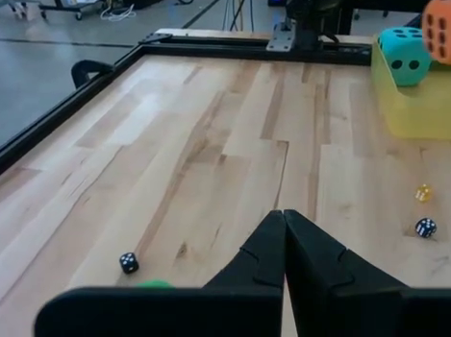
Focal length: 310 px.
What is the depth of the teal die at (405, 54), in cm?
54.1
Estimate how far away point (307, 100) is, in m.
0.528
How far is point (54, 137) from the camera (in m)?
0.461
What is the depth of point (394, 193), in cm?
36.0
